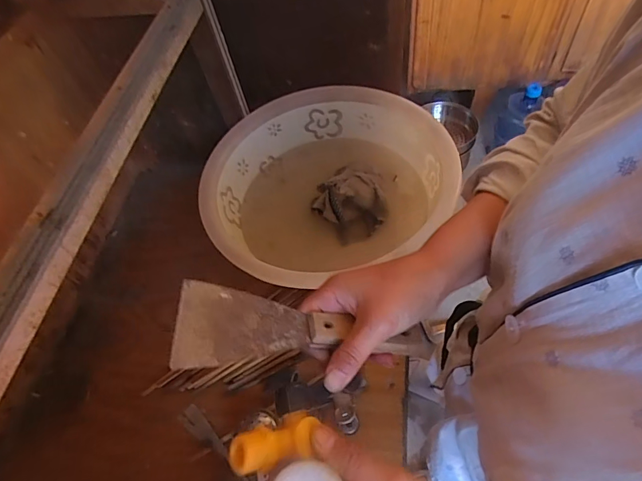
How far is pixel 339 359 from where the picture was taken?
280 millimetres

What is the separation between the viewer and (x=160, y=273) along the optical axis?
71.1 cm

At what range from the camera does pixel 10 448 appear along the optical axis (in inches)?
22.61

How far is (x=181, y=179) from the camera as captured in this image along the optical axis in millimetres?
864

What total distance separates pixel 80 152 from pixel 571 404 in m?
0.434

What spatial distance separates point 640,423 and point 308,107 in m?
0.658

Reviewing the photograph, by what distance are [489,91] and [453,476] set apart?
6.050 feet

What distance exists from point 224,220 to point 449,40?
1.472 meters

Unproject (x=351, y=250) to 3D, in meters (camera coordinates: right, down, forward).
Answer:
(0.051, 0.016, 0.658)

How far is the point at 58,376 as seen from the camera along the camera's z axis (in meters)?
0.616

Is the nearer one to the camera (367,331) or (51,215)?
(367,331)

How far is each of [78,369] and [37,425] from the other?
8.2cm

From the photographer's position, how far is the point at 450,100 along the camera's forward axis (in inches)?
74.27

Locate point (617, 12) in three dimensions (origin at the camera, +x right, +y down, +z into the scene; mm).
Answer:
(1102, -848, 1440)

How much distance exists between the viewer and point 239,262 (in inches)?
21.27

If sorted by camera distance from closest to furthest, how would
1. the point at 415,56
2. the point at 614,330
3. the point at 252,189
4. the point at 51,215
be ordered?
the point at 614,330
the point at 51,215
the point at 252,189
the point at 415,56

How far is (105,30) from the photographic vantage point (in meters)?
0.615

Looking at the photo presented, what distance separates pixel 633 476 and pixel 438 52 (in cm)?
184.4

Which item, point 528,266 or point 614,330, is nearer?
point 614,330

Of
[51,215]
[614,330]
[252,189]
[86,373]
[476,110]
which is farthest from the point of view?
[476,110]

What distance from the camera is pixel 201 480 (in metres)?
0.504

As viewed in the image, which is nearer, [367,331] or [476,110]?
[367,331]

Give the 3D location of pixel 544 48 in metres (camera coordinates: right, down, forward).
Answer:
(0.944, -0.811, 1.657)
